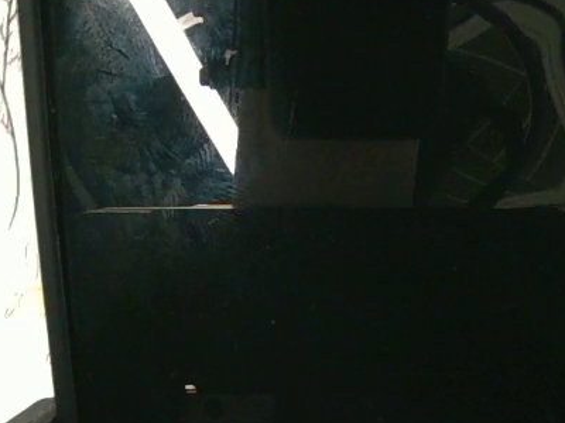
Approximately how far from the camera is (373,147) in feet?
0.263

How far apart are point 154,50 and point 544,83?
49mm

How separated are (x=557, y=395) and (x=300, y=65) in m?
0.059

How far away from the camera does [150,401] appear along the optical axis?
8.4cm

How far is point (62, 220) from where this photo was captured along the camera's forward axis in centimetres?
8.0

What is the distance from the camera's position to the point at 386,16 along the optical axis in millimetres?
77

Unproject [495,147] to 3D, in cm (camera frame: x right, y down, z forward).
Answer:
(2.8, -0.8, 7.8)

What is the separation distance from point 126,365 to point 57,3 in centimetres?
4.7

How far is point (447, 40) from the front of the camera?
0.076 m

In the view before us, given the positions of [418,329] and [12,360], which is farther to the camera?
[12,360]

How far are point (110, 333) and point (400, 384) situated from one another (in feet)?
0.132

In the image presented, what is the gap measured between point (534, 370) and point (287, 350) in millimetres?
35

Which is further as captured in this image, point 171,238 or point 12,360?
point 12,360

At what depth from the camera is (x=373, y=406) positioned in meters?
0.084

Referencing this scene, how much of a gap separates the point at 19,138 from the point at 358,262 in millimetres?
145

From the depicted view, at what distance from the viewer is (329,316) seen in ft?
0.270

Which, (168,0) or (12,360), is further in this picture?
(12,360)

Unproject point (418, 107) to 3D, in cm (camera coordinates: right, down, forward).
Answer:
(1.8, -1.4, 7.9)

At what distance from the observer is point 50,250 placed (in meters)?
0.080

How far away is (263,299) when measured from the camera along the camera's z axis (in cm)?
8.2

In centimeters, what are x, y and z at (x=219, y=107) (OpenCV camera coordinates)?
(-0.8, -1.3, 7.8)
